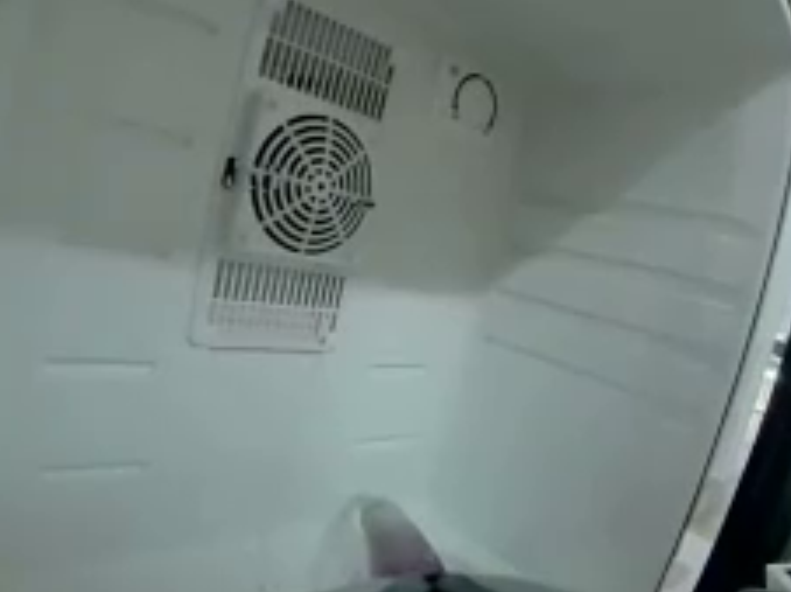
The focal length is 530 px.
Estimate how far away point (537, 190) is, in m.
0.40
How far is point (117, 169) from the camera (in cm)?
23.3
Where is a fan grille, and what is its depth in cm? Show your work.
Pixel: (313, 166)
Edge pixels: (311, 117), (311, 253)
Span in pixels = 253 - 117 = 136 px
True span ≈ 8.2 cm
Distance = focal length * true span / span in pixels = 530 * 8.2 / 136 = 32.0 cm
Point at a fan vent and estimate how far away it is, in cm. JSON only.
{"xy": [313, 54], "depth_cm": 28.3}
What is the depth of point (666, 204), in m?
0.33
